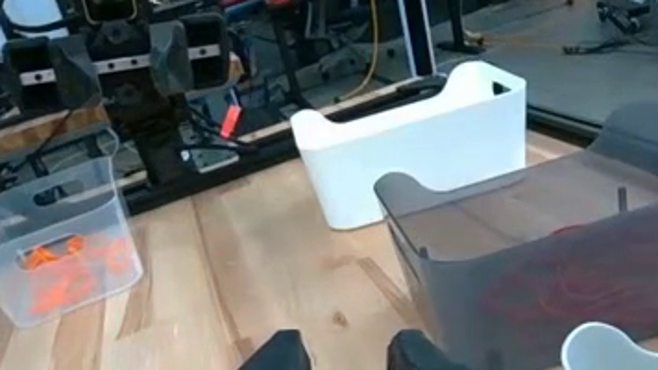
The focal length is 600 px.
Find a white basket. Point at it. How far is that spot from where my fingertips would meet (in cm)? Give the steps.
Where the fingertips would meet: pixel (358, 360), depth ≈ 10.9 cm
White basket: pixel (451, 139), depth ≈ 48.7 cm
Ahead = object depth - fingertip depth = 48.7 - 10.9 = 37.8 cm
Right of the fingertips ≈ 11.3 cm
Down from the fingertips ≈ -11.4 cm
Straight-line distance = √(ahead² + right² + down²) = √(37.8² + 11.3² + (-11.4)²) = 41.1 cm
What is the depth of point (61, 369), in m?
0.454
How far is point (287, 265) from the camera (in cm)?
49.7
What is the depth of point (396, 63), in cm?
438.8
